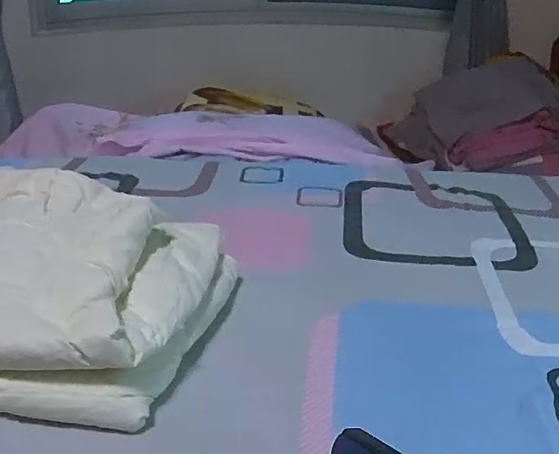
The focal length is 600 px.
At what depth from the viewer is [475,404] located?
381 mm

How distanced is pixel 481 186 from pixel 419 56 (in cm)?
153.3

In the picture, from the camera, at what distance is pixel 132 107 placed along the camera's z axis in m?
2.16

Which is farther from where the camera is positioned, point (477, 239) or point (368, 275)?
point (477, 239)

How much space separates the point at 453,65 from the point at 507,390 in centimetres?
194.4

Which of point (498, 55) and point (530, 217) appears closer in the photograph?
point (530, 217)

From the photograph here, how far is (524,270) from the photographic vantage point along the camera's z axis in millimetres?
562

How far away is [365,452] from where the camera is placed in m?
0.11

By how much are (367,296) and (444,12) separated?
6.361 feet

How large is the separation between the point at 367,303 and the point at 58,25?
197.3 centimetres

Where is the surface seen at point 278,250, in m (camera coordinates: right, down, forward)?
(-0.001, 0.022, 0.577)

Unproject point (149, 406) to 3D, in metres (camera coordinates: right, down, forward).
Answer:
(-0.076, 0.108, 0.346)

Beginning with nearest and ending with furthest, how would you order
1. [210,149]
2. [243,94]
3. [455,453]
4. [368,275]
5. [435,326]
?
[455,453] → [435,326] → [368,275] → [210,149] → [243,94]

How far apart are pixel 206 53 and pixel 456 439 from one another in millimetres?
1970

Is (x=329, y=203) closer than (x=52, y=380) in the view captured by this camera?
No

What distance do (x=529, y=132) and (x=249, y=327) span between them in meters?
1.42

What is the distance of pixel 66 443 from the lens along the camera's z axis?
327 millimetres

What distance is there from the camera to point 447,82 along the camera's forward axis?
1970mm

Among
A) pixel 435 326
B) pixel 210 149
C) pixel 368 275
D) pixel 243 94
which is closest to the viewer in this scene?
pixel 435 326

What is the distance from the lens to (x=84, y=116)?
1.45m

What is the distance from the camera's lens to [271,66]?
2162 millimetres

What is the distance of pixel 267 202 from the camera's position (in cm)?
68.8

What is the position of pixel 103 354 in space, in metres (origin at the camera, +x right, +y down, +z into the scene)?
(-0.102, 0.075, 0.338)
